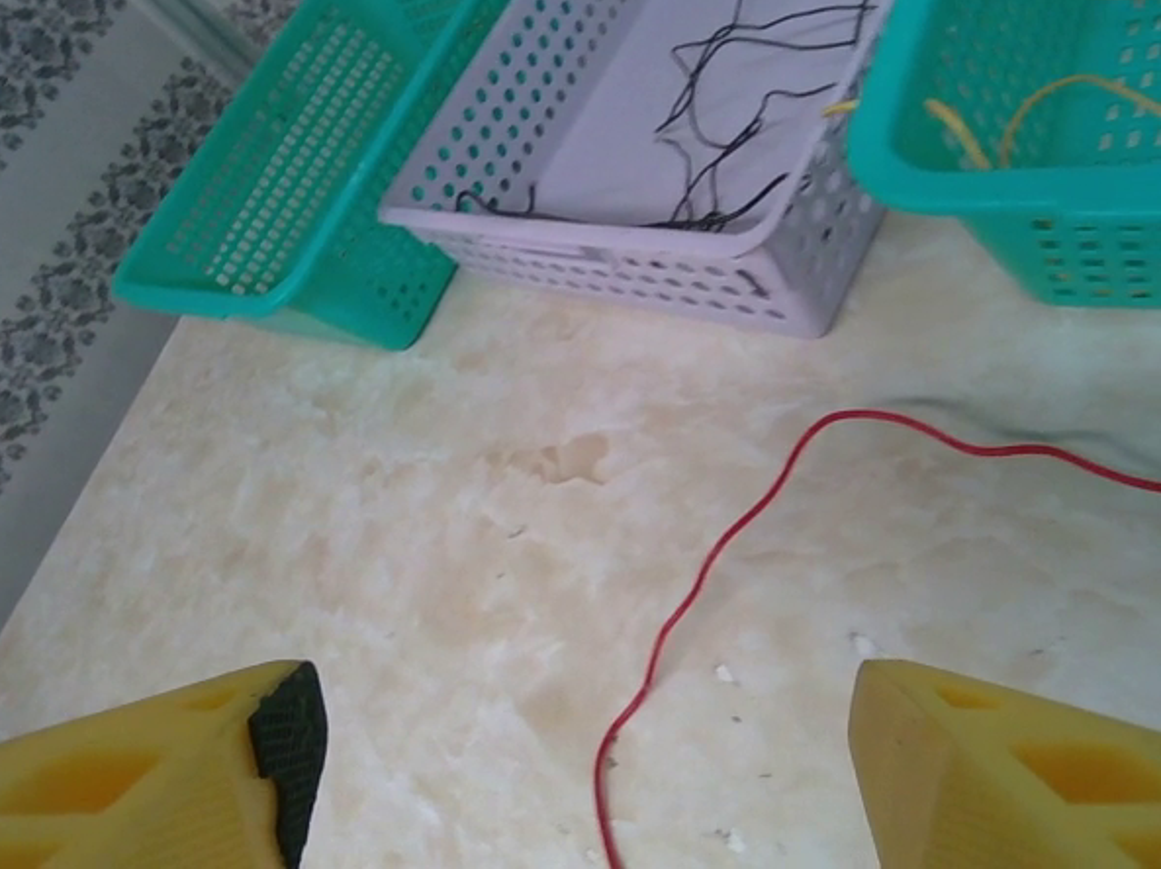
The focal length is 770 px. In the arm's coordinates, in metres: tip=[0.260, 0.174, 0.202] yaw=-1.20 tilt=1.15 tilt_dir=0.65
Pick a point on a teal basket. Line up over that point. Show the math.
Teal basket: pixel (1097, 212)
Where the gripper would land: (933, 844)
Offset right in the picture ≈ 0.091 m
Offset up in the picture ≈ 0.117 m
Picture right, in the arm's axes = (cos(yaw), sin(yaw)) = (cos(-1.20), sin(-1.20)) = (0.362, -0.932)
Picture up, in the arm's axes = (-sin(yaw), cos(yaw)) = (0.932, 0.362)
Move = offset right × picture right + offset up × picture up = 0.091 × (0.362, -0.932) + 0.117 × (0.932, 0.362) = (0.142, -0.042) m
Goal = tip + move = (0.260, 0.174) + (0.142, -0.042) = (0.402, 0.132) m
Distance to move = √(0.142² + (-0.042)²) = 0.148 m
Already lined up (within 0.02 m)? 0.148 ≥ 0.02, so no
